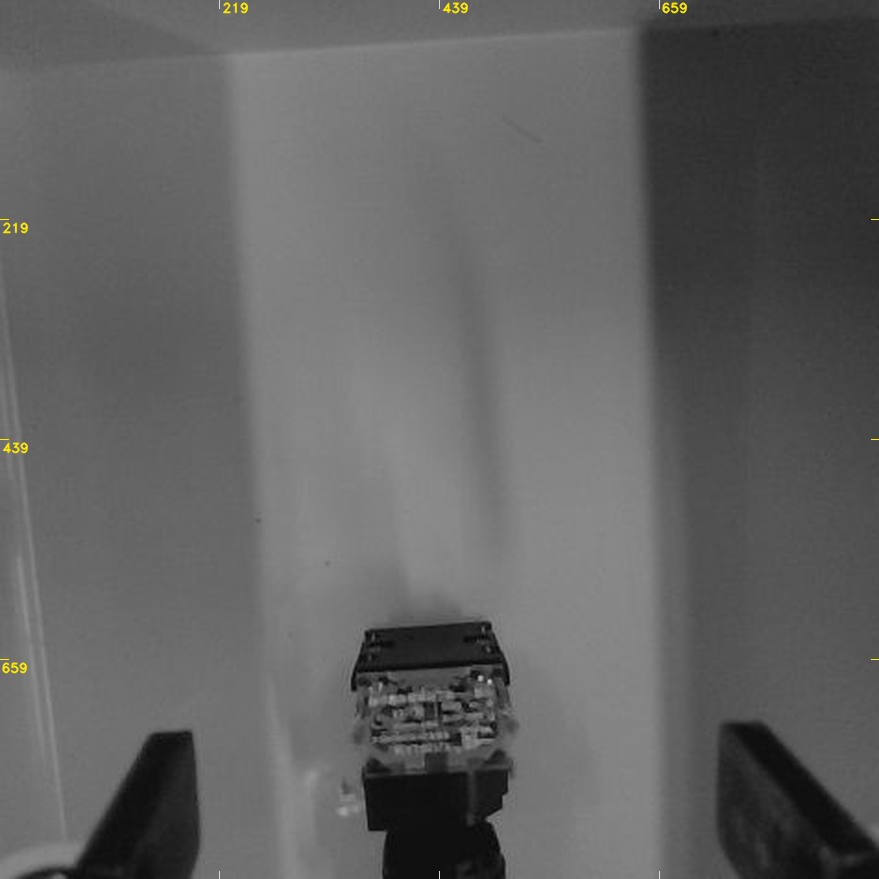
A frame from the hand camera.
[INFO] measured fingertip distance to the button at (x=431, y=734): 3 cm.
